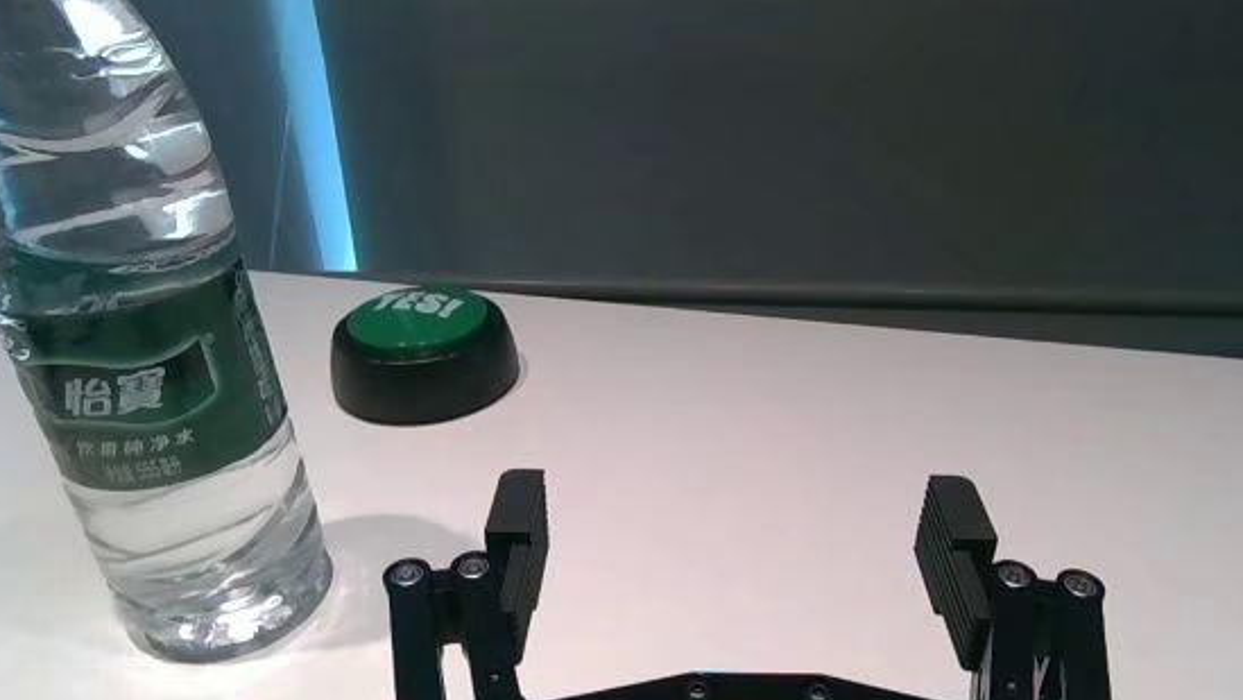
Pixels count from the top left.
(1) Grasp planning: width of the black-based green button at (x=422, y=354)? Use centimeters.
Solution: 8.2 cm
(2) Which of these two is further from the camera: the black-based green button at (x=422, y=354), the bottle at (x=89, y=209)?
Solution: The black-based green button
